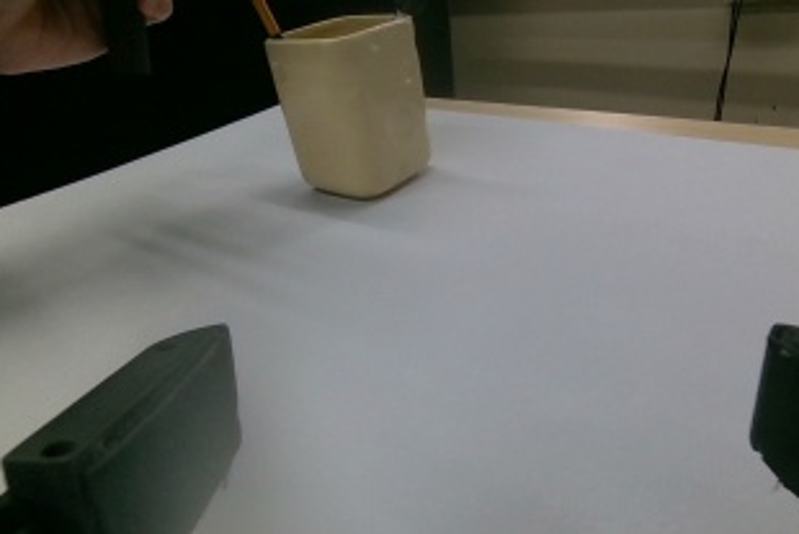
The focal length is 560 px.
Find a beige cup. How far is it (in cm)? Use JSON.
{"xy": [344, 60], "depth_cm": 34.7}
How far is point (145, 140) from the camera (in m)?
0.806
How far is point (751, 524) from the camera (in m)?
0.165
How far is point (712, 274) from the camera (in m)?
0.274
